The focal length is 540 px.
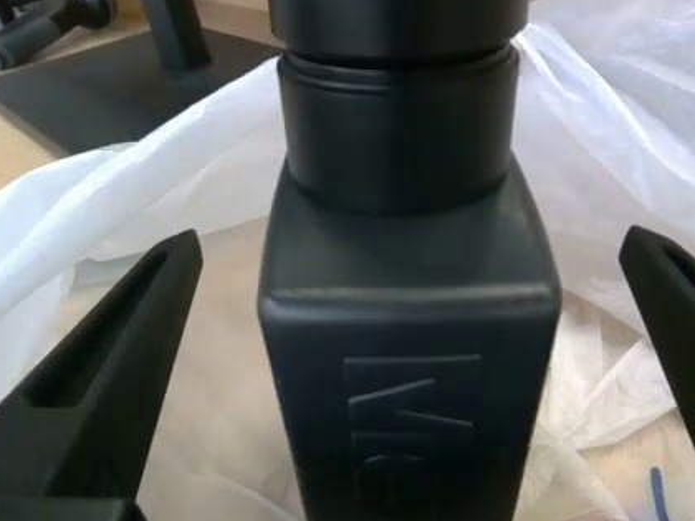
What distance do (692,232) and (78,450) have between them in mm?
158

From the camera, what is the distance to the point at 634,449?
5.52 inches

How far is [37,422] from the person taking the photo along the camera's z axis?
0.074 meters

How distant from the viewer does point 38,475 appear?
6.7cm

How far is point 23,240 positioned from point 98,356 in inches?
2.02

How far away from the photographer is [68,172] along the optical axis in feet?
0.440

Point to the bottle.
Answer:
(407, 318)

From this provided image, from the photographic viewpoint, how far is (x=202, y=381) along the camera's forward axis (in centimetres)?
16.7

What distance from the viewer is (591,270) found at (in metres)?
0.162

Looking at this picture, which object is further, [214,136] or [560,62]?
[560,62]

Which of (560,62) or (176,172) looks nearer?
(176,172)

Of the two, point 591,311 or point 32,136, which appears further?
point 32,136

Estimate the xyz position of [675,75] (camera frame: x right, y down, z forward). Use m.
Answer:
(0.098, -0.055, 0.154)

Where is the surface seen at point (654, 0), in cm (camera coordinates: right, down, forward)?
(9.2, -7.8, 15.7)

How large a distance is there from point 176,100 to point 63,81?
0.112 m

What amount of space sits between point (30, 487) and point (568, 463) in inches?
4.95

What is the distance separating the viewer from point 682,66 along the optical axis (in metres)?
0.154

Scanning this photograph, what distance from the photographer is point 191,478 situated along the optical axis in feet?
0.479
